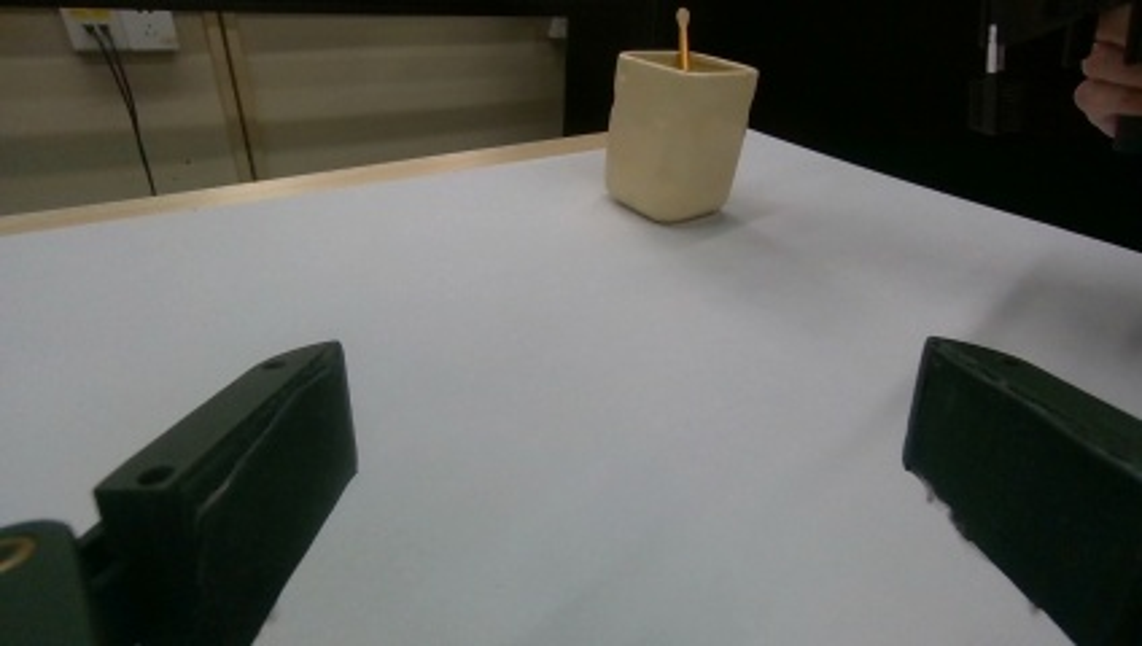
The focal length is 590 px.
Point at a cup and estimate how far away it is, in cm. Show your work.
Location: (674, 138)
Endpoints: (608, 128), (739, 146)
Apparent span = √((739 − 608)² + (146 − 128)²) = 132 px
Physical span ≈ 9.7 cm
Depth = focal length × physical span ÷ apparent span = 590 × 9.7 ÷ 132 = 43.4 cm
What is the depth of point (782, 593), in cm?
19.3
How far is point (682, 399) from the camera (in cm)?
27.2
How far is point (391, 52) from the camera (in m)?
1.450
